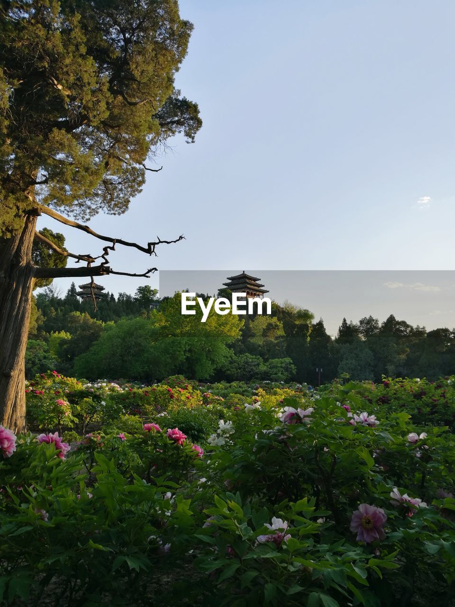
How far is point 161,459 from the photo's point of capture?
3.13 m

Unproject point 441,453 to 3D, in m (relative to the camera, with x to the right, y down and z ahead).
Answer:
(0.92, 0.64, 1.91)

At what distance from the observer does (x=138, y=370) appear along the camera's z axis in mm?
18188

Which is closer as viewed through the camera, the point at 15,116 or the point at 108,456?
the point at 108,456

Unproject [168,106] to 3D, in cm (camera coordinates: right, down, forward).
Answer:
(-117, -395, 895)

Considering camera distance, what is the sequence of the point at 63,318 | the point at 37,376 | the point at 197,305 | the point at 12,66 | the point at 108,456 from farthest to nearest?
the point at 63,318 → the point at 197,305 → the point at 37,376 → the point at 12,66 → the point at 108,456

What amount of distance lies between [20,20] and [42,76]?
0.70 metres

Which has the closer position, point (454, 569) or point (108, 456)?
point (454, 569)

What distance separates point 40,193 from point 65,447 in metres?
5.56

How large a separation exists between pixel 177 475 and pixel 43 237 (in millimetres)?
6180

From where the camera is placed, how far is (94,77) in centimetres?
664

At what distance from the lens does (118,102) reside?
7.52 m

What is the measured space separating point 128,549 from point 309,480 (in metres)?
0.72

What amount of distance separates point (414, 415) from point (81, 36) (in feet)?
22.3

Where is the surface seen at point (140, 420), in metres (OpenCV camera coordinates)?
(-1.01, 1.36, 5.21)

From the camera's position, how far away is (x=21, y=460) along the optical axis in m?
1.90

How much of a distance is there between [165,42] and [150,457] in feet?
23.1

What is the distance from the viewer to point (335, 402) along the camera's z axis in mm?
2080

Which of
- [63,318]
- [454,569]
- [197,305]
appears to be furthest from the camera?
[63,318]

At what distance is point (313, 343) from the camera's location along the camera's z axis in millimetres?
24016

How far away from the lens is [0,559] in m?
1.59

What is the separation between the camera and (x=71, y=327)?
2977 cm

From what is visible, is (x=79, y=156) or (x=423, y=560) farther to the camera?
(x=79, y=156)
